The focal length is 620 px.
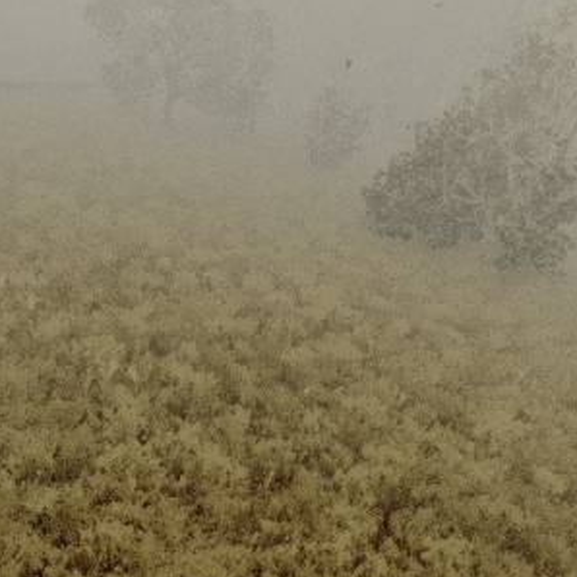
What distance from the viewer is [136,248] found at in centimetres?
1414

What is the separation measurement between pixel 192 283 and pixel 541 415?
6.64 metres

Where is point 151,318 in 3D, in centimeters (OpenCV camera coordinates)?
(-238, 57, 1083)

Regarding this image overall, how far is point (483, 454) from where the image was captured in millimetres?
8044

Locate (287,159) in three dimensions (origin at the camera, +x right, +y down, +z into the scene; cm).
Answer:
(-8, -557, 2997)

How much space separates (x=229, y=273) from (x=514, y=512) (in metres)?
8.18

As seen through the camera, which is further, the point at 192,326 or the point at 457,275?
the point at 457,275

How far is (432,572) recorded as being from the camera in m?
5.86

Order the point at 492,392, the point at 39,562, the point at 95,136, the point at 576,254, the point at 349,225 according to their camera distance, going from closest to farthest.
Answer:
1. the point at 39,562
2. the point at 492,392
3. the point at 349,225
4. the point at 576,254
5. the point at 95,136

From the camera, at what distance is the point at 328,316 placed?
1195cm

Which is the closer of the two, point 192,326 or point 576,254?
point 192,326

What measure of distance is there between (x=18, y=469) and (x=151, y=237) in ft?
29.0

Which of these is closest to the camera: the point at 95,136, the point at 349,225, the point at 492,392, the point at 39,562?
the point at 39,562

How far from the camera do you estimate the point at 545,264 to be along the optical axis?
56.9 feet

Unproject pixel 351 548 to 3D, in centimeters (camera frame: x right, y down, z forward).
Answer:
(62, 254, 570)

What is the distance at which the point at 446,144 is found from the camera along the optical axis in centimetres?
1815

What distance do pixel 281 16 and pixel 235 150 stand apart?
17544 millimetres

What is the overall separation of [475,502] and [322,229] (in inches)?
508

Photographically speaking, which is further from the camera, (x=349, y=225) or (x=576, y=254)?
(x=576, y=254)

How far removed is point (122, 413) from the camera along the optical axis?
721cm

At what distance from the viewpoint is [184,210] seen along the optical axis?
1878cm

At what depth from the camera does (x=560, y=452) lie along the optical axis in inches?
334
